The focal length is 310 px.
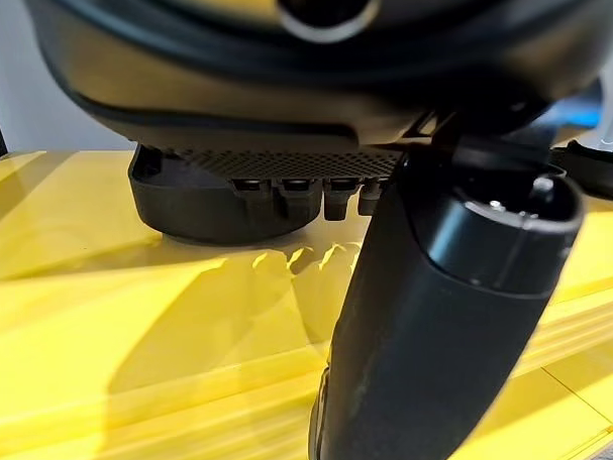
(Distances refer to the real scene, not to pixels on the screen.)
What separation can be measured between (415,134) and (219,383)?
0.356ft

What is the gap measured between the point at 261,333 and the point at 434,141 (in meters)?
0.110

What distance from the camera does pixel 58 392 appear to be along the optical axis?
10.0 centimetres

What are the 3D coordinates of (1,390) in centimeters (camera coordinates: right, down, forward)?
(-9.9, 5.2, 10.1)

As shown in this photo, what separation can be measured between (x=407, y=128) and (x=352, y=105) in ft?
0.042

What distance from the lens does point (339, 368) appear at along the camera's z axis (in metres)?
0.077

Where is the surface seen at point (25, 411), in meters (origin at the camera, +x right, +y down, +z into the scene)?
(-0.085, 0.055, 0.094)

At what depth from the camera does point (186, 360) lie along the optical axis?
11.6cm

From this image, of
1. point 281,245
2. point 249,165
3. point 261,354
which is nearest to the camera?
point 249,165

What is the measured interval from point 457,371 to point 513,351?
12 mm

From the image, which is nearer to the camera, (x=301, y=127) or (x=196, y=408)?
(x=301, y=127)

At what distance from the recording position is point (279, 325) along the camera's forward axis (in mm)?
143

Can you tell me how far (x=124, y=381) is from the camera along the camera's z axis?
0.345ft

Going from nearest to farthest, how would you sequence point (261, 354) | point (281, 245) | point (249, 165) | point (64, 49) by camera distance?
point (64, 49) < point (249, 165) < point (261, 354) < point (281, 245)

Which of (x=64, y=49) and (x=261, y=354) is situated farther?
(x=261, y=354)

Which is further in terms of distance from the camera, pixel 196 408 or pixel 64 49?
pixel 196 408

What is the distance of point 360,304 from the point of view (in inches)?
2.73

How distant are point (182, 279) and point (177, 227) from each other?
5.1 cm

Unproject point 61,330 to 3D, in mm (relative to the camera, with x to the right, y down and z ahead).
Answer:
(-100, 41, 129)

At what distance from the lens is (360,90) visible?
0.173 ft

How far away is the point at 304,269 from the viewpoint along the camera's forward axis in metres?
0.189

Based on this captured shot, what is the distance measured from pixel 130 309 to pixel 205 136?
0.107 m

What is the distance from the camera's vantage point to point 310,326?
14.1 centimetres
